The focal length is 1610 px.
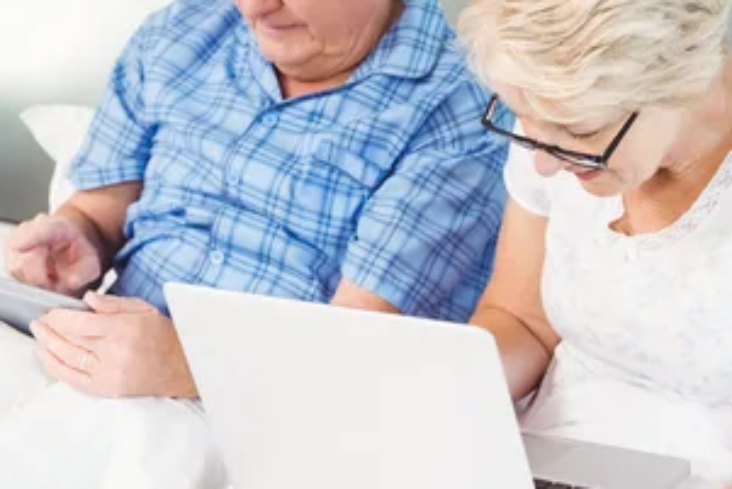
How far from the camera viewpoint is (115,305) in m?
1.60

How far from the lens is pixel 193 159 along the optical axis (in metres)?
1.81

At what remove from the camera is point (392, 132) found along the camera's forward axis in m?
1.70

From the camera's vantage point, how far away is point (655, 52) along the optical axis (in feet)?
3.92

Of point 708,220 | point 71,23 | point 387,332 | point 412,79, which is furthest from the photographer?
point 71,23

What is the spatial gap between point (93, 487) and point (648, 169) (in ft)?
1.88

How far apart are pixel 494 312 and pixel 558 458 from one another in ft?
0.88

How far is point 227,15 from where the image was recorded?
188 centimetres

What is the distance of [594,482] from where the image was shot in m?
1.26

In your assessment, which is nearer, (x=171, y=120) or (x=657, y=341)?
(x=657, y=341)

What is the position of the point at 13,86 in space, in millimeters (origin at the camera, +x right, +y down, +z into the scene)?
(-662, -297, 3033)

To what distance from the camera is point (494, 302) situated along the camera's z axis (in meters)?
1.57

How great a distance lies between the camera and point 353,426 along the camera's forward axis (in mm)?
1187

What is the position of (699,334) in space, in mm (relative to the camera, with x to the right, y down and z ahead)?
(280, 76, 1347)

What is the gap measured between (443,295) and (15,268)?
481mm

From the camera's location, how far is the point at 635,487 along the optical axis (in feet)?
4.09

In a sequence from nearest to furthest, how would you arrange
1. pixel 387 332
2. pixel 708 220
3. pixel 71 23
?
pixel 387 332
pixel 708 220
pixel 71 23

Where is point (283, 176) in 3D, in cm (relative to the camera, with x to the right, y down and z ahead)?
(-9, -7, 173)

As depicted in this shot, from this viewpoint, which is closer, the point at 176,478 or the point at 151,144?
the point at 176,478

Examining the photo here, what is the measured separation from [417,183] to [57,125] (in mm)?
758

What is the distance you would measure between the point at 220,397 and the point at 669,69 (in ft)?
1.42

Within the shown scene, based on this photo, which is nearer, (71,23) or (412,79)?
(412,79)

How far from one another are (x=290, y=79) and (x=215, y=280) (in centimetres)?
24
